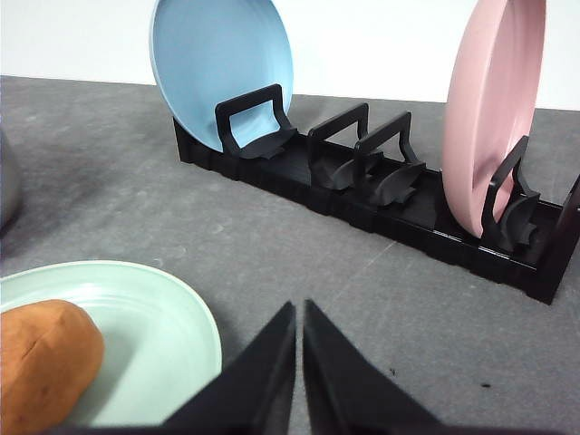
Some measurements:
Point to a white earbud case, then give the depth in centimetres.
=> No white earbud case in view
Where in the image do you see the blue plate, and how far from the camera (in centimetres)?
=> <217, 64>, 46.6 centimetres
Camera distance of the pink plate?
=> Roughly 36.3 centimetres
What's the z-distance of point <213, 353> from the camera?
=> Roughly 22.8 centimetres
Between point <236, 182> and point <79, 25>, what's the distance?
=> Roughly 54.2 centimetres
